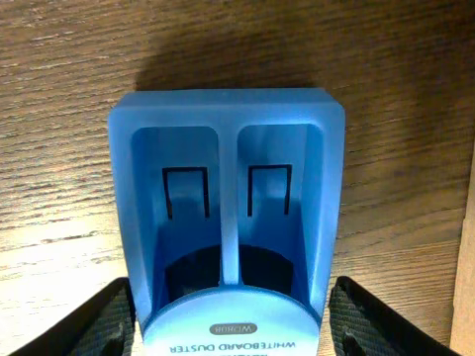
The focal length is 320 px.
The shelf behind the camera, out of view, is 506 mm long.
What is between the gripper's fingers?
A blue whiteboard duster
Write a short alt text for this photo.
A blue whiteboard duster on a wooden surface, seen from above between two gripper fingers.
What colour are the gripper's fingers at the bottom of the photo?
Black
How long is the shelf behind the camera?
506 mm
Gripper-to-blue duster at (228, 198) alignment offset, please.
Left by 0.0 inches, up by 1.4 inches
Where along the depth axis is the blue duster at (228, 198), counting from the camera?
2.9 inches
